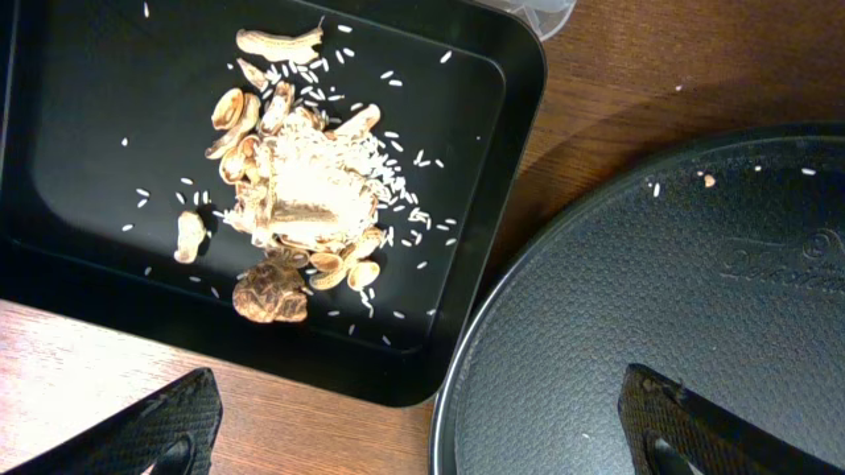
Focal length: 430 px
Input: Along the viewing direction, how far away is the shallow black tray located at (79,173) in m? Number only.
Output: 0.231
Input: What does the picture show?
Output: A black tray holding peanut shells and scattered white grains sits on a wooden table beside a large round black object, with two dark gripper fingers at the bottom edge.
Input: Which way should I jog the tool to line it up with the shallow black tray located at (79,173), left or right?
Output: left
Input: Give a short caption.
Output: Peanut shells and white grains in a black tray
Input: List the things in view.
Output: black tray, peanut shells, white grains, round black lid-like object, wooden table, gripper fingers
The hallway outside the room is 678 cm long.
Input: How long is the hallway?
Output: 678 cm
